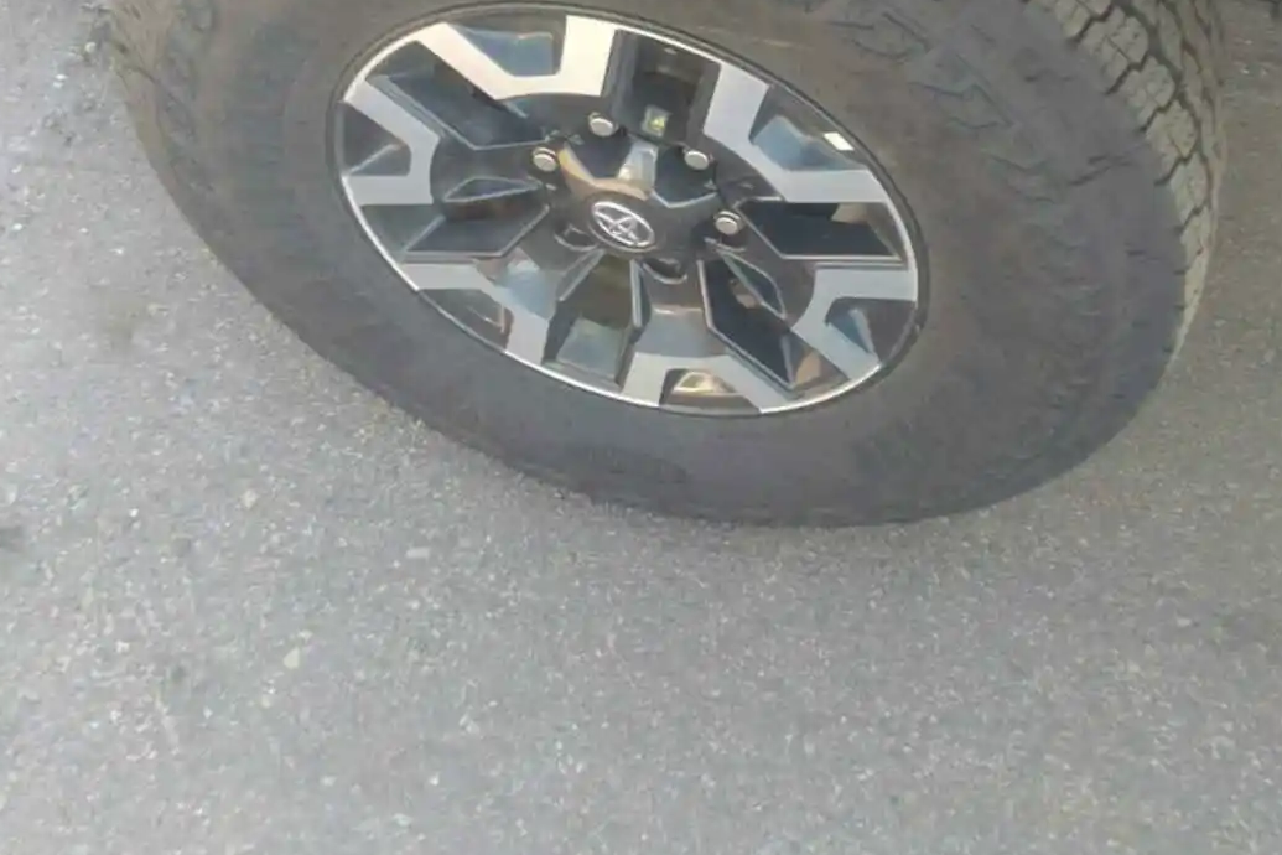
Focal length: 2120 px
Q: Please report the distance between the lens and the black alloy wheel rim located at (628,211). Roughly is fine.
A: It's roughly 155 cm from the lens.
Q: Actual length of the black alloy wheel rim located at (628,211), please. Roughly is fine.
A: around 45 cm
